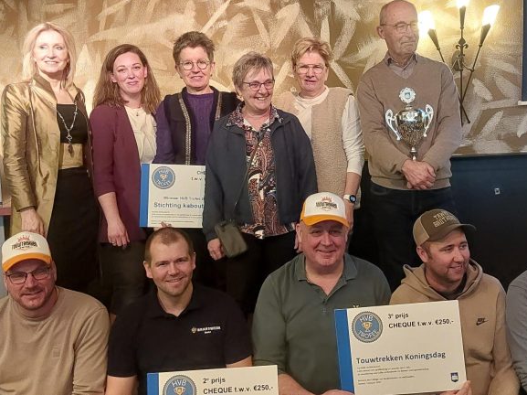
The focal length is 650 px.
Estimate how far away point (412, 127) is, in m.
2.947
